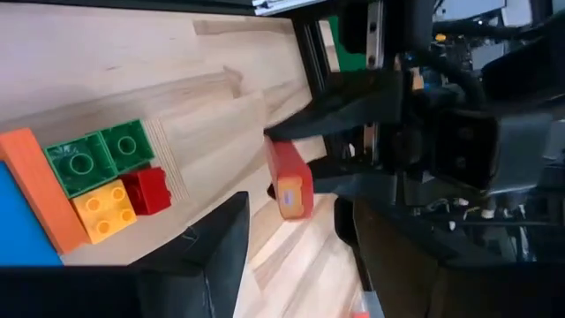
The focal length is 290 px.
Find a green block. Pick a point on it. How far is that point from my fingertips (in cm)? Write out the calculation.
Where the fingertips would meet: pixel (309, 205), depth ≈ 10.9 cm
Green block: pixel (79, 158), depth ≈ 17.6 cm
Ahead = object depth - fingertip depth = 17.6 - 10.9 = 6.7 cm
Right of the fingertips ≈ -13.5 cm
Down from the fingertips ≈ -1.7 cm
Straight-line distance = sqrt(ahead^2 + right^2 + down^2) = sqrt(6.7^2 + (-13.5)^2 + (-1.7)^2) = 15.2 cm
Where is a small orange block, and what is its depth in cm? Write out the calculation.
Pixel: (102, 206)
Opposite edges: (95, 189), (116, 231)
Span in the image = sqrt((116 - 95)^2 + (231 - 189)^2) = 47 px
True span ≈ 3.1 cm
Depth = focal length * true span / span in the image = 290 * 3.1 / 47 = 19.1 cm
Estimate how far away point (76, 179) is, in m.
0.173
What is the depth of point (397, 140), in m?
0.190
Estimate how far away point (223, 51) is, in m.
0.331
